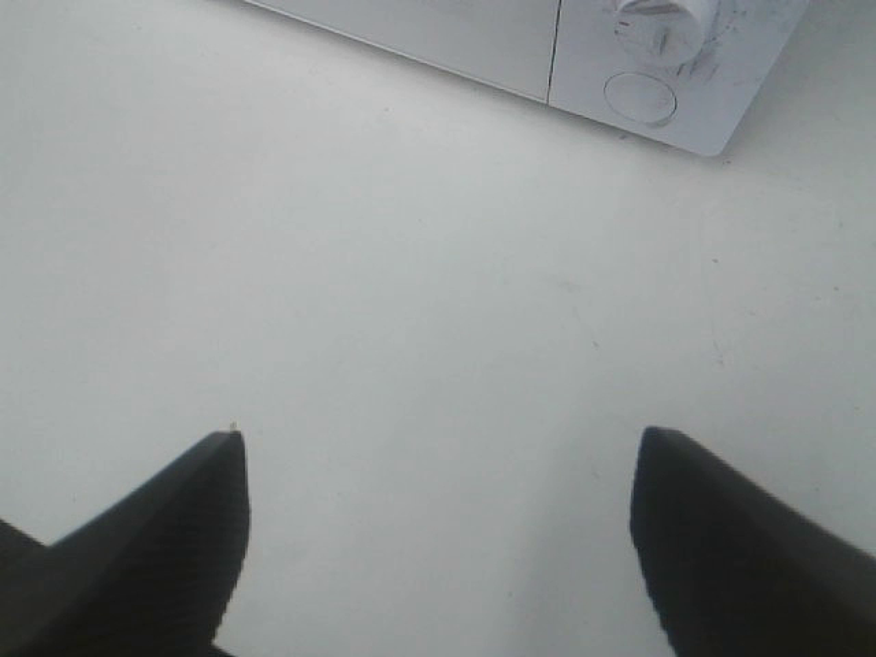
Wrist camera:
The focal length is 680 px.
The along-axis distance from the fingertips to the microwave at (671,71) works out to twenty-three centimetres.
For the tool tip to get to the round button at (643,99), move it eleven centimetres right, five centimetres up and twenty-five centimetres forward.
The microwave is positioned to the gripper's right.
